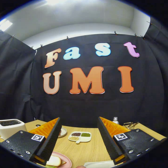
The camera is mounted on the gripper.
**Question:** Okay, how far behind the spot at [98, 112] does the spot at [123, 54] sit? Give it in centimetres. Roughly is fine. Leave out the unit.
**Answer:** 13

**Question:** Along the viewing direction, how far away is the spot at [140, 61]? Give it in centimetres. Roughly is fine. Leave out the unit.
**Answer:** 77

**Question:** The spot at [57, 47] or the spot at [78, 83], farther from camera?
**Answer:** spot at [57, 47]

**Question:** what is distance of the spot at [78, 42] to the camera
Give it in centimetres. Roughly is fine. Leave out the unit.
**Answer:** 102

